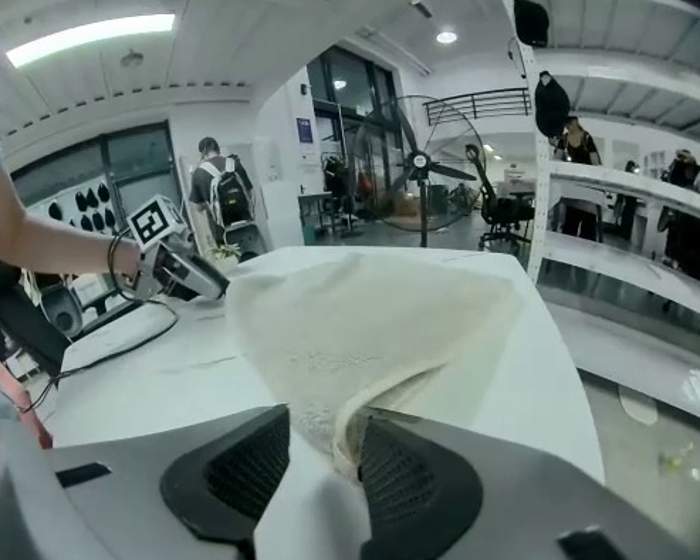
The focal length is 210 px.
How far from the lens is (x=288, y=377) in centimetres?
15.6

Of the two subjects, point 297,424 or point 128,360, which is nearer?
point 297,424

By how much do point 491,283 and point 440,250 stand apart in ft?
0.691

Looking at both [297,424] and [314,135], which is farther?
[314,135]

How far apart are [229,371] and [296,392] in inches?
3.27

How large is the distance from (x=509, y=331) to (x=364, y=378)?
16.8 cm

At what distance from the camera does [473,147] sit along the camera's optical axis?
1989 millimetres

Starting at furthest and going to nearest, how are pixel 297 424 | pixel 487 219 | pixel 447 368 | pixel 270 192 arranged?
pixel 270 192, pixel 487 219, pixel 447 368, pixel 297 424

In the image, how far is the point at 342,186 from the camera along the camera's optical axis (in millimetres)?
3837

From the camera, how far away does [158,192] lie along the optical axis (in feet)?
7.275

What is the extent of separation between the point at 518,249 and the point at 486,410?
2.476 metres

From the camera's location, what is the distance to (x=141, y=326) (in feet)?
0.887

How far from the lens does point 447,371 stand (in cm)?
15.6

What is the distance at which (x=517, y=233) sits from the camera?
210.8 cm

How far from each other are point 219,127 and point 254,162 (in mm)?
797

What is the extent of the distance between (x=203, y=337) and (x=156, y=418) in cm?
12.9

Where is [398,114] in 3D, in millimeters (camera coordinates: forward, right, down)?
(1071, 287, -930)

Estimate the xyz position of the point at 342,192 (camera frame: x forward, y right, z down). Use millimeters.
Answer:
(3894, -111, -1622)

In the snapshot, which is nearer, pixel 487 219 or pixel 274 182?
pixel 487 219

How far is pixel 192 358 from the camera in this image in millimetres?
194

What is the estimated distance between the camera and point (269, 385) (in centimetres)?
15.0

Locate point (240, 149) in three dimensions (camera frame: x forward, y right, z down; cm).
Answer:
(238.6, -135.9, -172.7)

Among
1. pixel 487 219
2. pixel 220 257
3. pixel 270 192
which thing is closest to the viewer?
pixel 220 257
